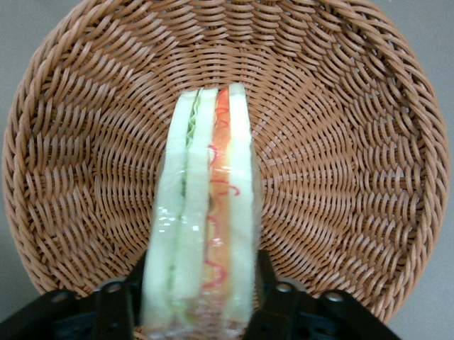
To slide the basket near (x=355, y=177) to the nearest side edge of the photo, which way should it move, right or left?
right
Should someone behind the camera, looking the same way, grab the basket near (x=355, y=177) with their right or left hand if they want to reach across their body?
left
